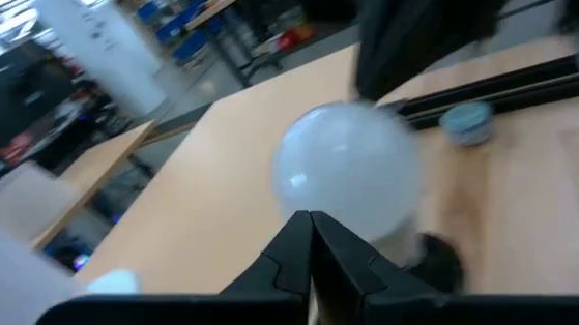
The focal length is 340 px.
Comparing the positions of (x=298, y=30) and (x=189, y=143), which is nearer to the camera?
(x=189, y=143)

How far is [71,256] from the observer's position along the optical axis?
1808 millimetres

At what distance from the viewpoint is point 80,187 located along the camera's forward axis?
4.436ft

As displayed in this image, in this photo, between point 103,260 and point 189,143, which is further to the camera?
point 189,143

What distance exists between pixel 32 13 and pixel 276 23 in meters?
3.136

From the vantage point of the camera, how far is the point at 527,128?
44.9 centimetres

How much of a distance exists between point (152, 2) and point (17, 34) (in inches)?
82.07

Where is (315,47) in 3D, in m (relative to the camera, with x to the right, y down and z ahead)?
(0.201, -0.907, 2.650)

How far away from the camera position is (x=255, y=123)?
0.964 metres

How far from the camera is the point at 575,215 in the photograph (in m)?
0.343

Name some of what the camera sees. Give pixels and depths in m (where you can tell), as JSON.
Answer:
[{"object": "small blue-grey cup", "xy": [465, 121], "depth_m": 0.470}, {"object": "bulb close ahead", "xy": [346, 179]}]

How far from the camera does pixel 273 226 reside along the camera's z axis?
58.1 centimetres

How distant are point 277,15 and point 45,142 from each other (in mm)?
2070

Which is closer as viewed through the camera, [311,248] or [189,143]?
[311,248]

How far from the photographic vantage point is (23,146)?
2.060 meters

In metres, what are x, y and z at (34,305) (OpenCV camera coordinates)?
(-0.424, 0.239, 0.537)

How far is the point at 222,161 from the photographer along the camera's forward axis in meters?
0.893

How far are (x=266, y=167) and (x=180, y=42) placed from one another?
552.3 centimetres
